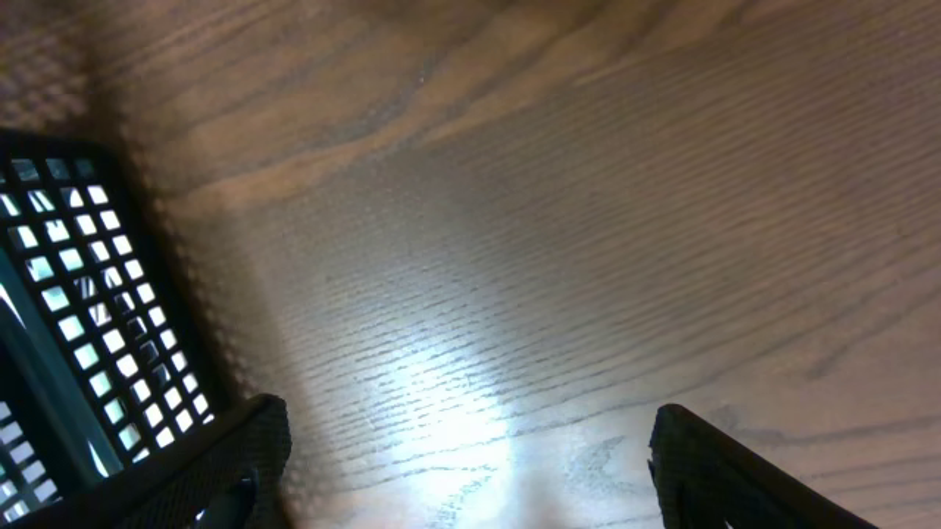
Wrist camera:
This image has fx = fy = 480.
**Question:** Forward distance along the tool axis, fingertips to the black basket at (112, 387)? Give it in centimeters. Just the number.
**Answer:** 7.7

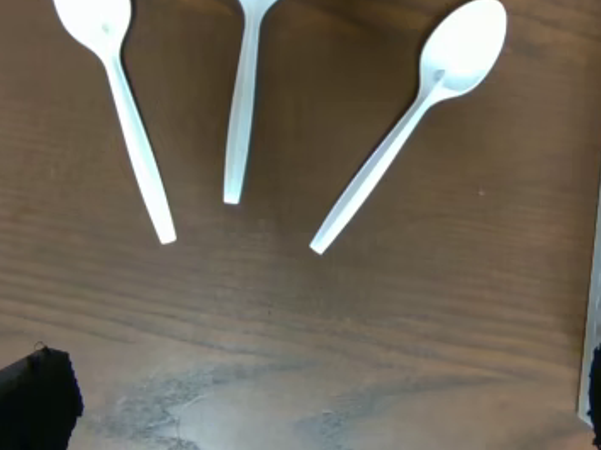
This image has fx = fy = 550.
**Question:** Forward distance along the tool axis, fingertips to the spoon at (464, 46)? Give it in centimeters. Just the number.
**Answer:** 23.8

